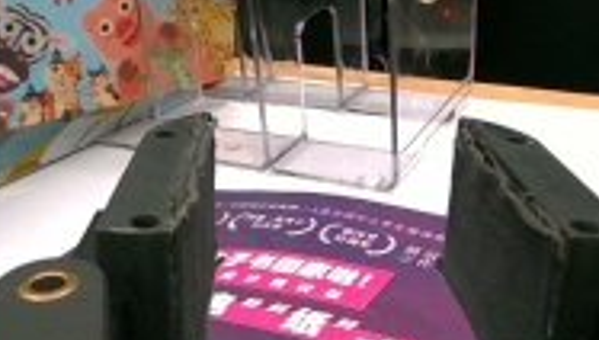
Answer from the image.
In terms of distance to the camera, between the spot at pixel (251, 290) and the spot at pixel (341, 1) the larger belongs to the spot at pixel (341, 1).
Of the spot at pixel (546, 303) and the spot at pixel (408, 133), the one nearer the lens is the spot at pixel (546, 303).
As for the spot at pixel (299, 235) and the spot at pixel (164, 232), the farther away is the spot at pixel (299, 235).
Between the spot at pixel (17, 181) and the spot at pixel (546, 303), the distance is 401 mm.
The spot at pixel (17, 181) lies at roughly 425 mm from the camera.
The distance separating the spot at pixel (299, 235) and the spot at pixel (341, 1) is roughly 240 mm.
